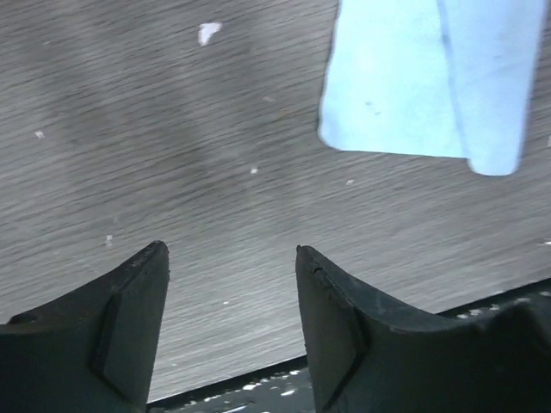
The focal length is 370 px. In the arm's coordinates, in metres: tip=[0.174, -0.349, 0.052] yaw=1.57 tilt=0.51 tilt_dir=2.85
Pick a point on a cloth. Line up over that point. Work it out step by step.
Cloth: at (431, 78)
Where the gripper would land: (219, 216)
Gap right in the picture ~ 0.099 m
Gap up in the picture ~ 0.064 m
Picture right, in the arm's axes = (cos(yaw), sin(yaw)) = (cos(1.57), sin(1.57)) = (0.001, 1.000)
Picture up, in the arm's axes = (-sin(yaw), cos(yaw)) = (-1.000, 0.001)
Move = gap right * picture right + gap up * picture up = 0.099 * (0.001, 1.000) + 0.064 * (-1.000, 0.001) = (-0.064, 0.099) m
Goal = tip + move = (0.174, -0.349) + (-0.064, 0.099) = (0.110, -0.250) m
Length of the move = sqrt((-0.064)**2 + 0.099**2) = 0.118 m
Lined up to begin with (within 0.02 m)? 0.118 >= 0.02, so no
